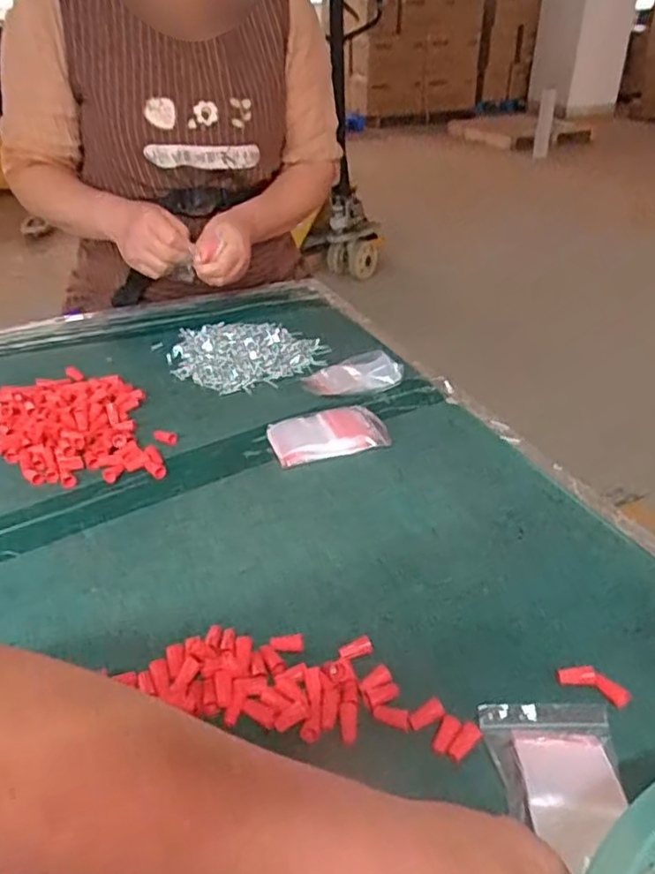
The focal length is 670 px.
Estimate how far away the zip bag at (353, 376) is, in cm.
77.7
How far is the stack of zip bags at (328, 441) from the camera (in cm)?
67.2
